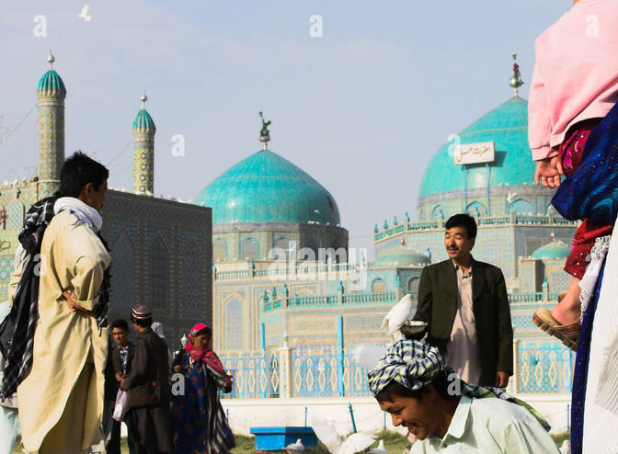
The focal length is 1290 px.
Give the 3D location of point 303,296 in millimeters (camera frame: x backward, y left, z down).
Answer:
(-30521, 142, 1647)

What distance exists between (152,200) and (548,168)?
18.2 m

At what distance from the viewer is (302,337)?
1173 inches

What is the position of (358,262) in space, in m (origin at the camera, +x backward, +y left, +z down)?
(-33.25, -1.27, 0.92)

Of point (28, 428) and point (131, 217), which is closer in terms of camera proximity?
point (28, 428)

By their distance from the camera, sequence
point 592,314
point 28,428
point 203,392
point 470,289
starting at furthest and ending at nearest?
point 203,392 > point 470,289 > point 28,428 > point 592,314

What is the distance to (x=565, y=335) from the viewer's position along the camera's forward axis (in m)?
2.84

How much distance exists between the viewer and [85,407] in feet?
15.8

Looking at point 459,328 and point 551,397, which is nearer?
point 459,328

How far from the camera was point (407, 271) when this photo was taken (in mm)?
31058

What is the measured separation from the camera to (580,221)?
2866 mm

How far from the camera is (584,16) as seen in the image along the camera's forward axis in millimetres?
2686

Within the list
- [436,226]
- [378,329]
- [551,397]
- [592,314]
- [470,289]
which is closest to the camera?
[592,314]

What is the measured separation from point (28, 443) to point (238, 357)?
12165mm

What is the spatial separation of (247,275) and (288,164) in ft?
20.6

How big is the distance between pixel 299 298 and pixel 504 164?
26.2 ft

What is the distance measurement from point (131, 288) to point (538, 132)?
692 inches

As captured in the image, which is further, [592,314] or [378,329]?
[378,329]

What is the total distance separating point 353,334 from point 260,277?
20.7 feet

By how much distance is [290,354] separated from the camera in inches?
638

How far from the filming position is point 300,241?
127 ft

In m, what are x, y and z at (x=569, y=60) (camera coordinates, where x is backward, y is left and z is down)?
(-2.68, -0.54, -0.34)

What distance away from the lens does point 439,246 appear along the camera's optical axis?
34.5 m
